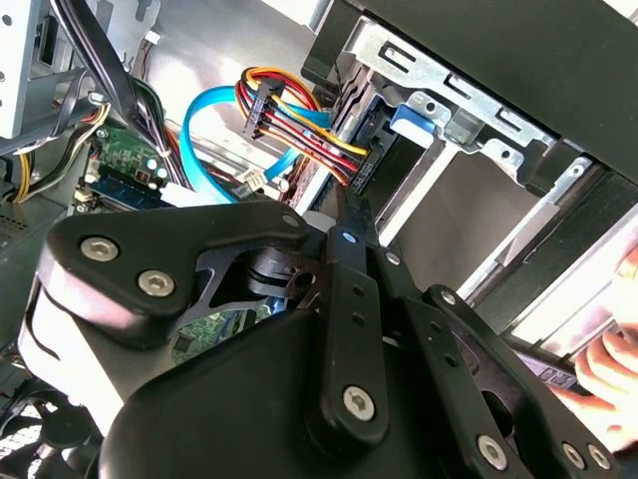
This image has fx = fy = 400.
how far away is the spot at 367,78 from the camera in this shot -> 18.1 centimeters
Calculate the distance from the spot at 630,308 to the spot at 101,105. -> 47.9 centimeters
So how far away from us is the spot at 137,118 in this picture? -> 22.8 centimeters
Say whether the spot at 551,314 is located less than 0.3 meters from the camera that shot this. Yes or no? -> no
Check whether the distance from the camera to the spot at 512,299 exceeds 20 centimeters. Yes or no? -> no
